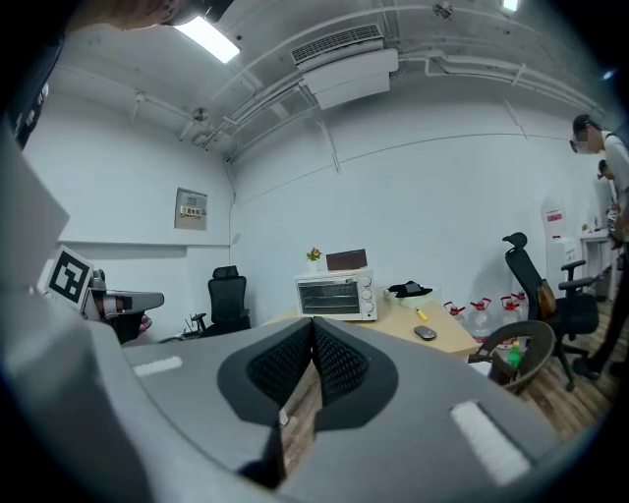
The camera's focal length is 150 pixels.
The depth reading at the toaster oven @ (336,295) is 74 cm.
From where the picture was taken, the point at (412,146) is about 124 cm away.
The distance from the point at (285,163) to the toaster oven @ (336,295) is 183 cm.
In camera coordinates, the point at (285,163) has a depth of 184 cm.
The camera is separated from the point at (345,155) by 153 cm.
